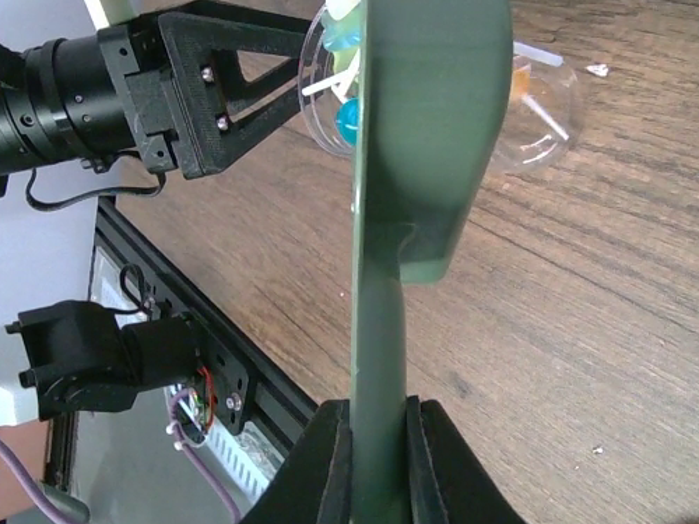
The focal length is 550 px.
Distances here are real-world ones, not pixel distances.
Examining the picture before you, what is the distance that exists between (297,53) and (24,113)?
130mm

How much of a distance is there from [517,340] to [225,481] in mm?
351

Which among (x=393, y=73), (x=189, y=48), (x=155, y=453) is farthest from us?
(x=155, y=453)

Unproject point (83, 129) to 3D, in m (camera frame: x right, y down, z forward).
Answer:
(-0.126, -0.063, 0.259)

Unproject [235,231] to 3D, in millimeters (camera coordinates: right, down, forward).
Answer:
(-100, -28, 485)

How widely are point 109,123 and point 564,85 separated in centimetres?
21.8

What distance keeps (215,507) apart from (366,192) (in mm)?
526

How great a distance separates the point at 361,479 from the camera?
0.08m

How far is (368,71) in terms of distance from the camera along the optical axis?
8.0cm

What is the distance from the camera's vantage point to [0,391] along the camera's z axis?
0.40 meters

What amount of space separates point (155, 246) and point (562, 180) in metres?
0.47

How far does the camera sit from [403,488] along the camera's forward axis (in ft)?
0.25

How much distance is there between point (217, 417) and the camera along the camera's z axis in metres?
0.51

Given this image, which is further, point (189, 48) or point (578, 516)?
point (578, 516)

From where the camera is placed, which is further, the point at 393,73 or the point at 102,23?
the point at 102,23

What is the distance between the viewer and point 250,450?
48.1 cm

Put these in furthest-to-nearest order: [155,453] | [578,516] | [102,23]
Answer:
[155,453] > [578,516] > [102,23]

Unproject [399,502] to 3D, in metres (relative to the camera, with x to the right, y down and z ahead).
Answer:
(0.007, 0.033, 0.076)

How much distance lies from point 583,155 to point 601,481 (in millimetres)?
155

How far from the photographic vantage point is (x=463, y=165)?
91 millimetres

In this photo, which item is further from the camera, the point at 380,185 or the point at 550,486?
the point at 550,486

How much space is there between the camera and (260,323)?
0.46 metres

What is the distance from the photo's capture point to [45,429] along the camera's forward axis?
968mm
